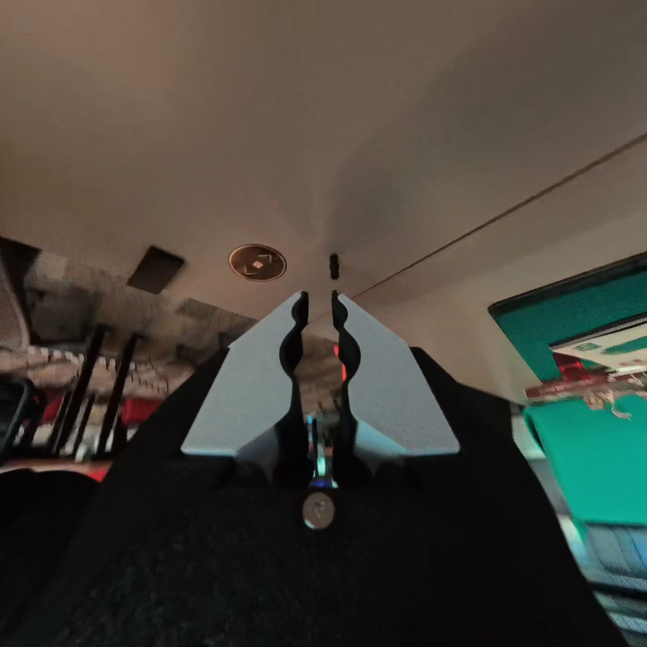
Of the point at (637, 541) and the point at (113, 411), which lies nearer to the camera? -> point at (113, 411)
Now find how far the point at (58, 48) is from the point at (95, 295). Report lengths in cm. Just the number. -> 172.8
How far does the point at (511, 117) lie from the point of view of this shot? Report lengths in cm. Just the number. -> 10.2
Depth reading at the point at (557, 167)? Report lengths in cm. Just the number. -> 12.2
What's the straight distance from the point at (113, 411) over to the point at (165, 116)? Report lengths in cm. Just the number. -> 212.0
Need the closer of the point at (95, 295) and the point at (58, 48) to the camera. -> point at (58, 48)
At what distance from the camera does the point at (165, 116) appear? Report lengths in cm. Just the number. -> 9.5
